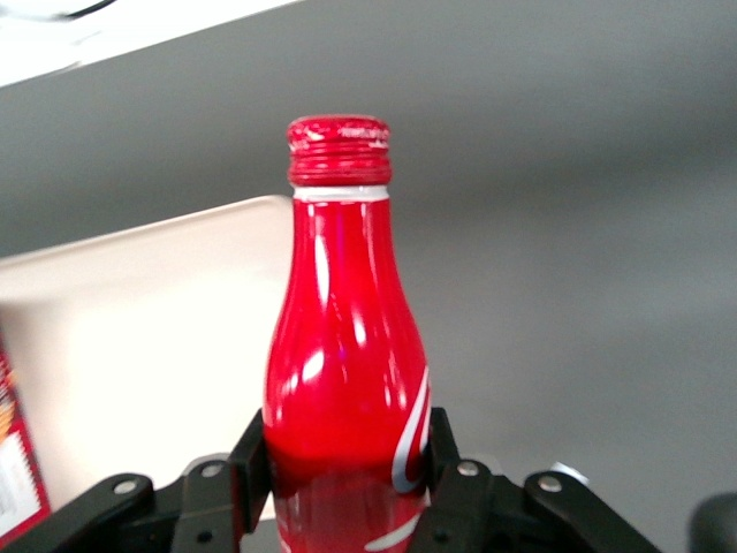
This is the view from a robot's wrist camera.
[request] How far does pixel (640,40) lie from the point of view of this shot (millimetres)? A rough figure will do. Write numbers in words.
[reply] three hundred twenty-eight millimetres
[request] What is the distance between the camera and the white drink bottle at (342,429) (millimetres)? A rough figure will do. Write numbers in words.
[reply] white drink bottle not found
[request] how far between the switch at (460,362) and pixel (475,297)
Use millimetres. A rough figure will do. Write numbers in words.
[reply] can't see any switch
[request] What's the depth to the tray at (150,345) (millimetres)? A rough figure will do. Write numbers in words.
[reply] three hundred eighty-one millimetres
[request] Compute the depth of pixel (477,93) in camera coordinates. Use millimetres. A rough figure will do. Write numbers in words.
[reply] three hundred forty-three millimetres
